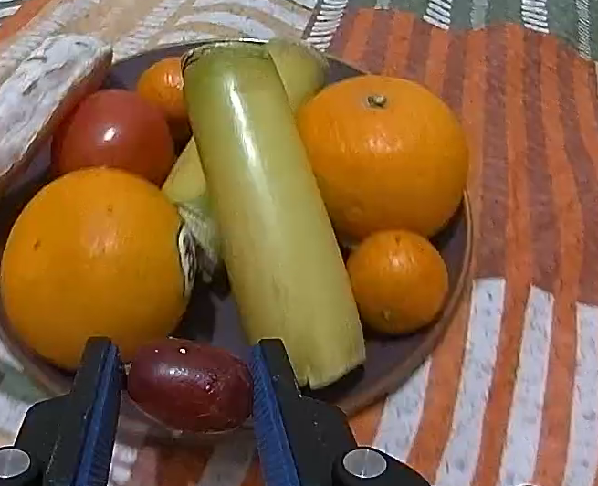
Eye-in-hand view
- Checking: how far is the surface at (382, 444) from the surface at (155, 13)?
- 11.0 inches.
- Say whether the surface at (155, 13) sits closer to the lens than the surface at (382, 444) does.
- No.
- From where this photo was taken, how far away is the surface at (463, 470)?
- 6.7 inches.
